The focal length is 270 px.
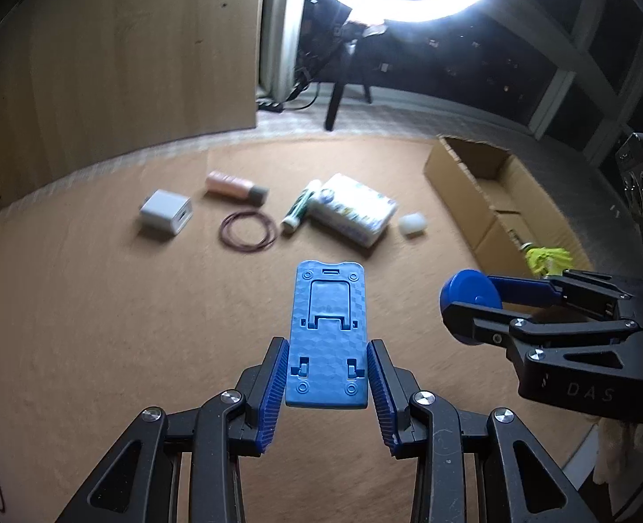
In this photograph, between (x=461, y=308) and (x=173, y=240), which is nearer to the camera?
(x=461, y=308)

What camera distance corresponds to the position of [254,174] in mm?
311

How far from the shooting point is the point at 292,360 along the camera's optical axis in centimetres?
11.6

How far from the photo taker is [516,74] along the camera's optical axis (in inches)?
20.06

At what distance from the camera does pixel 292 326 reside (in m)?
0.126

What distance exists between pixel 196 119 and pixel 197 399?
373 mm

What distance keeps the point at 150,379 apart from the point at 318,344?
0.152 m

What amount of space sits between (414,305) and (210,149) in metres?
0.325

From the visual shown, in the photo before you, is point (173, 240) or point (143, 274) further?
point (173, 240)

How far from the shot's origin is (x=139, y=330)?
18.8cm

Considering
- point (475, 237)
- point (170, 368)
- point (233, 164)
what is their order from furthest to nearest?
point (233, 164)
point (475, 237)
point (170, 368)

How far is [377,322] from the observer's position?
22.3cm

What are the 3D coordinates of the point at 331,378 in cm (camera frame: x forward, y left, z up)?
(11.2, -0.4, -5.1)

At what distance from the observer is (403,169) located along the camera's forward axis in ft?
1.175

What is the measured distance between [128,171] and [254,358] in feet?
1.041

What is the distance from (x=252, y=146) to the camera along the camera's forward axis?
346 millimetres

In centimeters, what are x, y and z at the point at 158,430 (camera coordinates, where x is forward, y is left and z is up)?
(5.6, 4.7, -4.7)

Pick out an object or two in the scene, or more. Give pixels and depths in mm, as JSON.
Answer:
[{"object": "light blue folding phone stand", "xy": [328, 325], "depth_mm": 126}]
